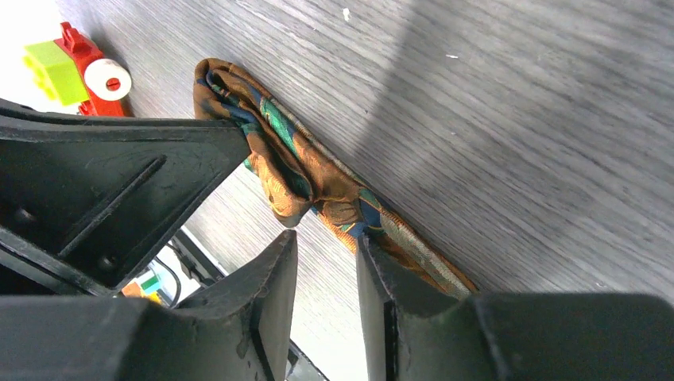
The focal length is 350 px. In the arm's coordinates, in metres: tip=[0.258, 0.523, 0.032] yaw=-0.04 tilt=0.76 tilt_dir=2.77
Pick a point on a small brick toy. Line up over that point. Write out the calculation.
Small brick toy: at (83, 78)
Where the gripper would land: (335, 229)
Error right in the picture: about -0.216 m
Error up in the picture: about 0.025 m
Picture right, in the arm's axes = (cos(yaw), sin(yaw)) = (cos(-0.04), sin(-0.04)) = (0.999, -0.040)
Picture up, in the arm's axes = (-sin(yaw), cos(yaw)) = (0.040, 0.999)
Move = error right * picture right + error up * picture up = -0.216 * (0.999, -0.040) + 0.025 * (0.040, 0.999) = (-0.215, 0.034) m
New position = tip + move = (0.258, 0.523) + (-0.215, 0.034) = (0.043, 0.557) m
Distance to move = sqrt((-0.215)^2 + 0.034^2) = 0.218 m
Lined up already (within 0.02 m)? 0.218 >= 0.02, so no
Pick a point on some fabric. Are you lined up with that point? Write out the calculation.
Fabric: at (310, 182)
Where the gripper would land: (335, 229)
Error right in the picture: about -0.013 m
Error up in the picture: about 0.020 m
Picture right, in the arm's axes = (cos(yaw), sin(yaw)) = (cos(-0.04), sin(-0.04)) = (0.999, -0.040)
Picture up, in the arm's axes = (-sin(yaw), cos(yaw)) = (0.040, 0.999)
Move = error right * picture right + error up * picture up = -0.013 * (0.999, -0.040) + 0.020 * (0.040, 0.999) = (-0.012, 0.021) m
New position = tip + move = (0.258, 0.523) + (-0.012, 0.021) = (0.246, 0.544) m
Distance to move = sqrt((-0.012)^2 + 0.021^2) = 0.024 m
Lined up (within 0.02 m)? 0.024 >= 0.02, so no
